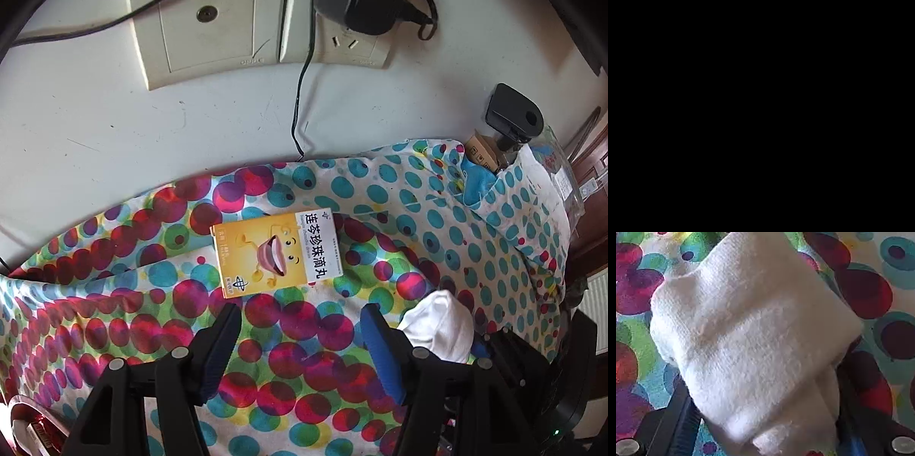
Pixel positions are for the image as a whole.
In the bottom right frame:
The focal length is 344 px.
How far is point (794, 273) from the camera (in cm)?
10.0
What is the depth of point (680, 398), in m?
0.096
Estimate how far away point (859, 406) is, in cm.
9.2
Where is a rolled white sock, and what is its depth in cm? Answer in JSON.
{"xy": [755, 328], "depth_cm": 9.3}
